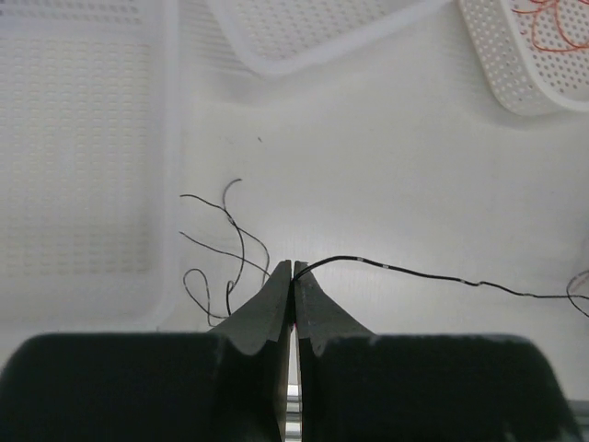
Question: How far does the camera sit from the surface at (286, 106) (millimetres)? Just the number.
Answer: 424

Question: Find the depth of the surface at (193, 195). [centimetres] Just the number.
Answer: 40.5

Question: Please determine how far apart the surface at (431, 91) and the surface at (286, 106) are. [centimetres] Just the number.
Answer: 18.8

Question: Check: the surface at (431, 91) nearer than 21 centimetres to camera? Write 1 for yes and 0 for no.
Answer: 0

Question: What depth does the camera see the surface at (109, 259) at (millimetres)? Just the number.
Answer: 389

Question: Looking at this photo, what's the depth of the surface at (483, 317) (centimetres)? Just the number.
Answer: 42.8

